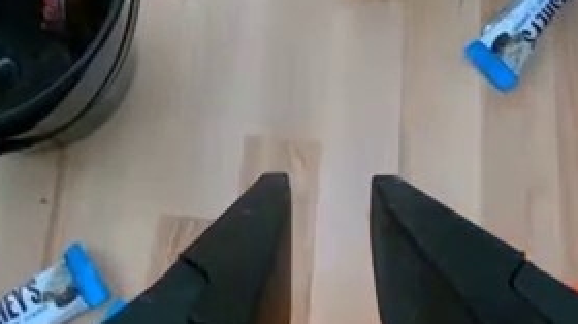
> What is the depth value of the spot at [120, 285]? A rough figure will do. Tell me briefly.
36 centimeters.
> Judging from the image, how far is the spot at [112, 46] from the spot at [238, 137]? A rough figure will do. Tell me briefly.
I get 12 centimeters.
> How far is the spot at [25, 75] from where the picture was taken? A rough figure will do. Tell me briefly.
That's 38 centimeters.
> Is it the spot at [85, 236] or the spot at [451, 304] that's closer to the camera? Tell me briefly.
That's the spot at [451, 304].
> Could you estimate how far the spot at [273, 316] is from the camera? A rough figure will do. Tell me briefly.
Its depth is about 7 centimeters.
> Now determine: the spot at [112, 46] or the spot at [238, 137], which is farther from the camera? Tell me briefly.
It's the spot at [238, 137].
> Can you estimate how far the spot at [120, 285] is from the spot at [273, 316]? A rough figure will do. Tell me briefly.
It comes to 31 centimeters.
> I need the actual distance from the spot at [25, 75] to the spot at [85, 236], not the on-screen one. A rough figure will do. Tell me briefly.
Looks like 10 centimeters.
